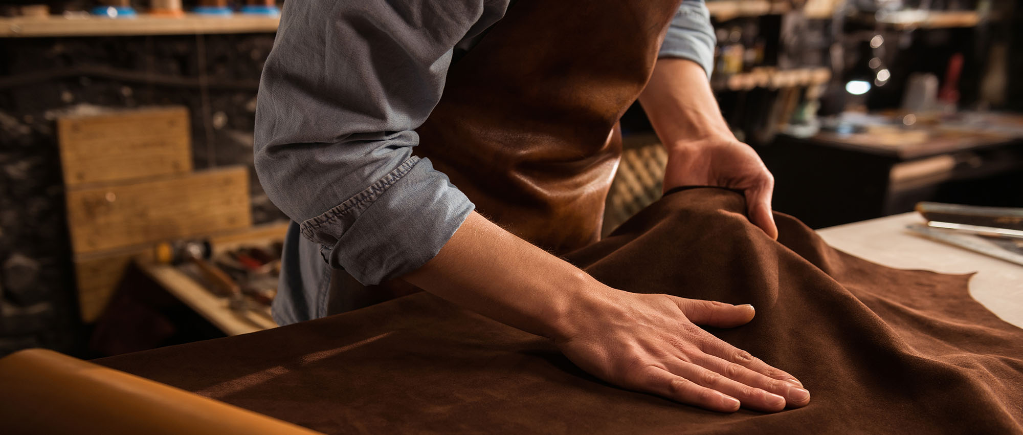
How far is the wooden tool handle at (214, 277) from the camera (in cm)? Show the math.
Edges: (196, 258), (239, 297)
Physical span ≈ 20.0 cm
Span in pixels = sqrt((239 - 196)^2 + (297 - 258)^2) = 58 px
Focal length ≈ 720 px
Depth = focal length * physical span / span in pixels = 720 * 20.0 / 58 = 248.3 cm
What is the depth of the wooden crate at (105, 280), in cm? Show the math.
Edges: (74, 260), (153, 260)
Physical span ≈ 28.8 cm
Span in pixels = 153 - 74 = 79 px
Depth = focal length * physical span / span in pixels = 720 * 28.8 / 79 = 262.5 cm
